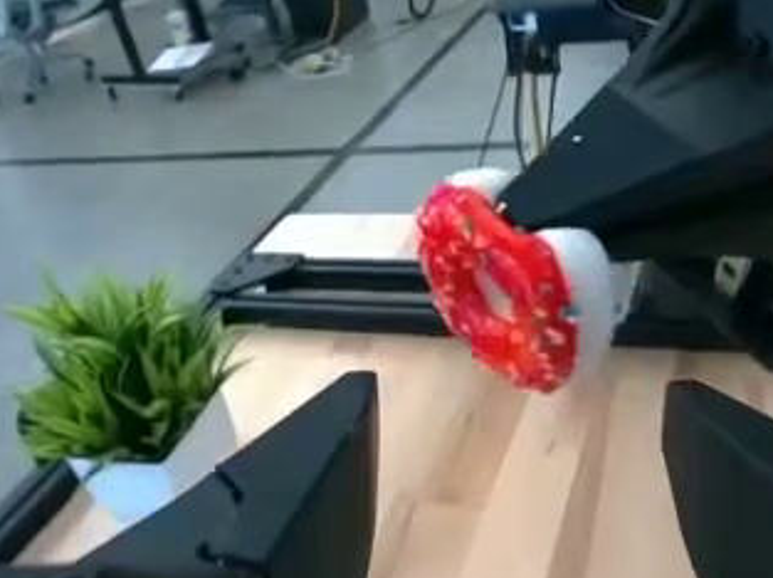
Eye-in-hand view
How far is the small red-frosted donut near (x=497, y=290) from me, looking through this camera?
[a] 35 cm
[b] 16 cm

b

Actual length of the small red-frosted donut near (x=497, y=290), please.
[a] 10 cm
[b] 5 cm
[c] 22 cm
[d] 2 cm

b

